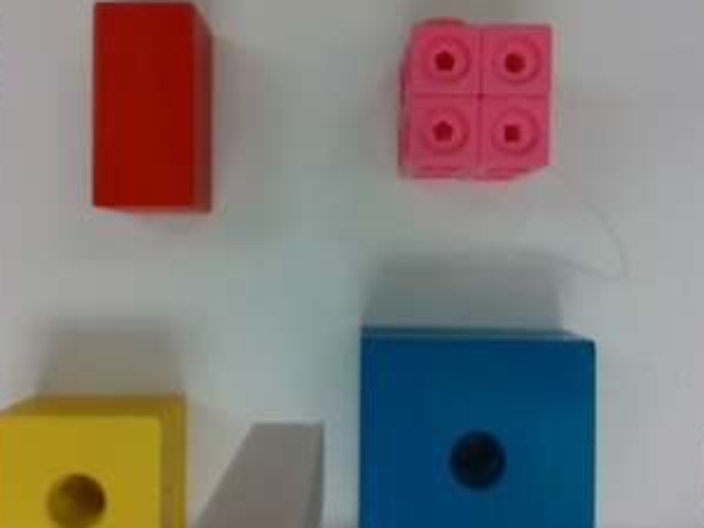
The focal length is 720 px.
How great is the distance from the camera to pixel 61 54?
0.24m

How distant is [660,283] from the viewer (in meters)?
0.24

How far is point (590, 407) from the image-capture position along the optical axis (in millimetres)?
210

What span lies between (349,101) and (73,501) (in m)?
0.15

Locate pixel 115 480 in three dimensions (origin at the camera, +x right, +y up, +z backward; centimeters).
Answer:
(-6.8, -6.2, -21.0)

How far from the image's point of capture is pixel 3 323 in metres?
0.24

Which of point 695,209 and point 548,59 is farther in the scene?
point 695,209

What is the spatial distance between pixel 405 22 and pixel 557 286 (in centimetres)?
10.1

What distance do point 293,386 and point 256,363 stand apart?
1.5 centimetres

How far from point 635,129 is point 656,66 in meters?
0.02

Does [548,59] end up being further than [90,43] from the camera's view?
No

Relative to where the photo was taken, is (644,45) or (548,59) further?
(644,45)

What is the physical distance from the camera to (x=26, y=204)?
9.34 inches

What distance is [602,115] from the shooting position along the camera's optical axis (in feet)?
0.78

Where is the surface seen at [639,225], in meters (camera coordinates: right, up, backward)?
(0.096, 0.013, -0.239)

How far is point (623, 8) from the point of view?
237mm

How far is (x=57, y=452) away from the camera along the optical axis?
0.688 feet

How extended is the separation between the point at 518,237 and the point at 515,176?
24mm

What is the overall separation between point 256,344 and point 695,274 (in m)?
0.15

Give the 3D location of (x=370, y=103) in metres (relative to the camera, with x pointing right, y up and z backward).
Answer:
(0.006, 0.053, -0.237)

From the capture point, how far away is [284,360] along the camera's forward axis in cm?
23.9
